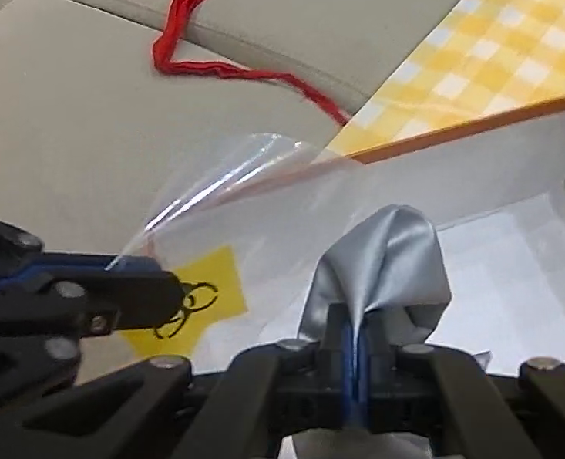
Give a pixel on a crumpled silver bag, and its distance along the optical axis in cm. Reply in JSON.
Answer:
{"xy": [382, 257], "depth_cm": 15.5}

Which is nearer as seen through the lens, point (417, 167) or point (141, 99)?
point (417, 167)

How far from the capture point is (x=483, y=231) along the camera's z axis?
41.3cm

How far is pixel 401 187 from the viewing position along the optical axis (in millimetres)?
363

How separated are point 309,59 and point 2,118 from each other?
0.34 metres

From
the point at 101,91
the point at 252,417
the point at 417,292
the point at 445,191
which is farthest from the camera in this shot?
the point at 101,91

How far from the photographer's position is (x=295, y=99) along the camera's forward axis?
1.759 feet

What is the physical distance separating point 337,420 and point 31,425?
5.5 centimetres

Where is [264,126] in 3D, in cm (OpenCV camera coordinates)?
(-1.7, -9.2, 51.7)

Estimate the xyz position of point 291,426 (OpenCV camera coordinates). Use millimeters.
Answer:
(1, 37, 103)

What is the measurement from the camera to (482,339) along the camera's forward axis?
371 millimetres

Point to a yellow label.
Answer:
[205,295]

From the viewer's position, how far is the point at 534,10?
0.53 m

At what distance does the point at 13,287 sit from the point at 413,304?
103mm

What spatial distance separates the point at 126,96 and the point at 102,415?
0.51m

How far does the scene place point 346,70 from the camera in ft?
1.77

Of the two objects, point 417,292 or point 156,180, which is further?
point 156,180

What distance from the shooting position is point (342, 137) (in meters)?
0.49

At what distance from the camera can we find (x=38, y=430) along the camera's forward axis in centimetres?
7.9
